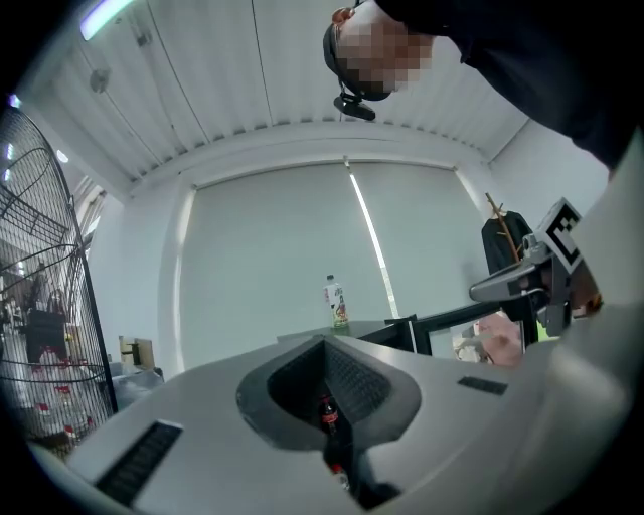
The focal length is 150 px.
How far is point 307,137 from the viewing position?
1.550 m

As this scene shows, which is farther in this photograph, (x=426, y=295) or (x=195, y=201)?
(x=195, y=201)

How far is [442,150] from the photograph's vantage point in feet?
5.724

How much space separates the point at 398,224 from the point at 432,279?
0.653 m

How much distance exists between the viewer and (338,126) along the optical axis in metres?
1.556

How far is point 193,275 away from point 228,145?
1566mm

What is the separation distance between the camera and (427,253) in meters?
1.392

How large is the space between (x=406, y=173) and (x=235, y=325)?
102.48 inches

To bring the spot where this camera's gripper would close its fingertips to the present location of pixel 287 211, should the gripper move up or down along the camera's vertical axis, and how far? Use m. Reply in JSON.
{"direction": "up", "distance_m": 0.506}

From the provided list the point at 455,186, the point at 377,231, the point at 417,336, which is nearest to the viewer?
the point at 417,336

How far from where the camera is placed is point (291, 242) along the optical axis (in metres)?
1.393

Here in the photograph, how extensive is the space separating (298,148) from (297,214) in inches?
34.48

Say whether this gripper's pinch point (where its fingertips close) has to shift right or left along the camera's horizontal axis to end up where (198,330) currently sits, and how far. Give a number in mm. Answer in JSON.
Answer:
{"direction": "left", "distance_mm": 1115}

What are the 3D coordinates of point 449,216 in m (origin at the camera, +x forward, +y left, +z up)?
(1.560, -1.639, 0.499)

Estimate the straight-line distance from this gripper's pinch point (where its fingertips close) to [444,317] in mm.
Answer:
460

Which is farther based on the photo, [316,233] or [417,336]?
[316,233]

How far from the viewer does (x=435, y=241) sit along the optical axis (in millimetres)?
1440

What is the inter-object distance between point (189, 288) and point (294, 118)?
221.3cm

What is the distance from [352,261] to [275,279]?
2.301ft

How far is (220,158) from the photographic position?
1.496 metres

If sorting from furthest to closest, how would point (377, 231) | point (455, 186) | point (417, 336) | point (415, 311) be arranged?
point (455, 186) > point (377, 231) > point (415, 311) > point (417, 336)

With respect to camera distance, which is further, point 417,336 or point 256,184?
point 256,184

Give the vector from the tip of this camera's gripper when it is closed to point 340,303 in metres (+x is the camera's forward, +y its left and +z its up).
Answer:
(0.529, -0.082, -0.151)

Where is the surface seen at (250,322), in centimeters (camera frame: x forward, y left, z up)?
(115.2, 58.3, -55.7)

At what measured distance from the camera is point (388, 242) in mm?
1418

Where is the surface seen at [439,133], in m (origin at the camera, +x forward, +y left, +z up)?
(1.659, -1.910, 1.971)

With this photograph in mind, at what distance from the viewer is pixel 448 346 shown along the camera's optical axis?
36.2cm
